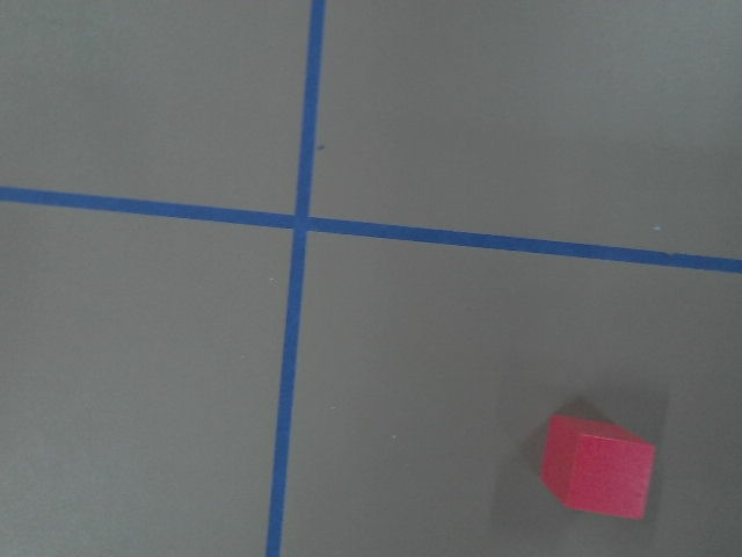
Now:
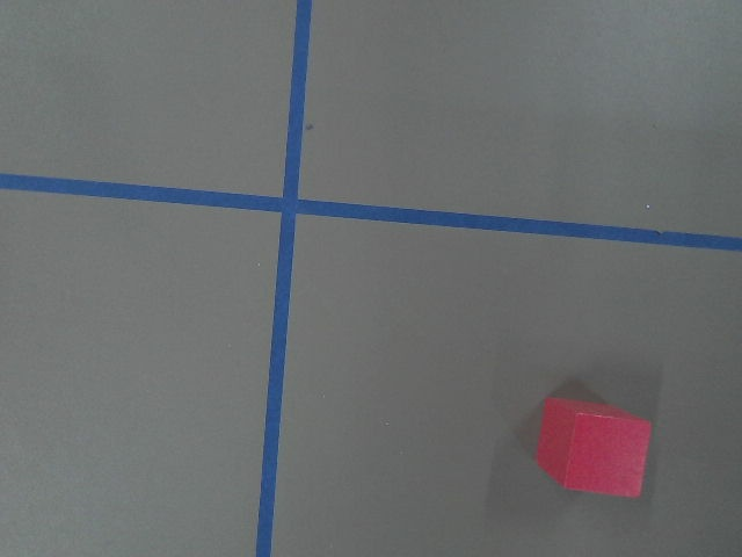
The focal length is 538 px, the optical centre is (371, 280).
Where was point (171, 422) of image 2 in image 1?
[190, 428]
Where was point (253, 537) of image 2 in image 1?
[267, 542]
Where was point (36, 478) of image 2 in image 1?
[58, 477]
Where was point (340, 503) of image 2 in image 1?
[353, 512]
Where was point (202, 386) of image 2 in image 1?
[221, 394]
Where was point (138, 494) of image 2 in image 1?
[156, 496]
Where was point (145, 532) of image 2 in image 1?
[162, 532]
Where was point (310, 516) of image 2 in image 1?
[323, 524]
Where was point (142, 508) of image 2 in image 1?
[159, 510]
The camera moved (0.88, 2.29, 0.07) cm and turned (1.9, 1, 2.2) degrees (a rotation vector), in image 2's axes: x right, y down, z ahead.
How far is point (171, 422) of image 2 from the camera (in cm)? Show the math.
Match in image 1: (190, 428)
Lens distortion: small
With the camera's turn undone = (190, 428) rotated by (-1.9, -1, -2.2) degrees = (184, 455)
Disparity in y = 455 - 422 = 33 px
Pixels from centre = 455 - 280 = 175 px
Depth = (focal length * move down - pixels from centre * move ahead) / disparity = (538 * 2.29 - 175 * 0.07) / 33 = (1232.02 - 12.25) / 33 = 1219.77 / 33 = 37.0 cm
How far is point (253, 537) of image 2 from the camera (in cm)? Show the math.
Match in image 1: (267, 542)
Lens distortion: small
With the camera's turn undone = (267, 542) rotated by (-1.9, -1, -2.2) degrees = (266, 569)
Disparity in y = 569 - 537 = 32 px
Pixels from centre = 569 - 280 = 289 px
Depth = (focal length * move down - pixels from centre * move ahead) / disparity = (538 * 2.29 - 289 * 0.07) / 32 = (1232.02 - 20.23) / 32 = 1211.79 / 32 = 37.9 cm
